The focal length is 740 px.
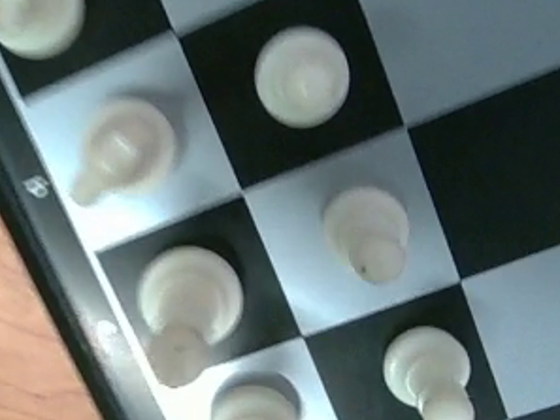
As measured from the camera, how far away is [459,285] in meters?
0.146

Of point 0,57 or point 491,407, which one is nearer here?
point 0,57

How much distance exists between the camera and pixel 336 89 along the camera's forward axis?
0.428 feet

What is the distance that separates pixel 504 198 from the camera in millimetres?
142

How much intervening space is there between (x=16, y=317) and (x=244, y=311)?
0.183 feet

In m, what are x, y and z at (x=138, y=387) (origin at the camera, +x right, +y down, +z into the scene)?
(-0.029, 0.037, 0.149)

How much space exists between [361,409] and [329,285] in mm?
28

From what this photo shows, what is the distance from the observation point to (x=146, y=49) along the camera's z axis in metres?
0.133

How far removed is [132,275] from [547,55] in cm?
8.4

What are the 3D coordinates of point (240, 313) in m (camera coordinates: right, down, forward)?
(-0.008, 0.020, 0.145)

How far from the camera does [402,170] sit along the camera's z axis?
14.0 centimetres

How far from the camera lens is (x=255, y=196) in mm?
140

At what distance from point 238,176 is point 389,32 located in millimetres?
36

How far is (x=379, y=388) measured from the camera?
0.151m

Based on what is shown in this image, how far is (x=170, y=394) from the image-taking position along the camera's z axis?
0.491 ft

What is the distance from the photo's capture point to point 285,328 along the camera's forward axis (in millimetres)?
147

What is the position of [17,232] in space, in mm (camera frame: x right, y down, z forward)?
(-52, 4, 141)

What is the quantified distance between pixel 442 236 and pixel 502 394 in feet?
0.117
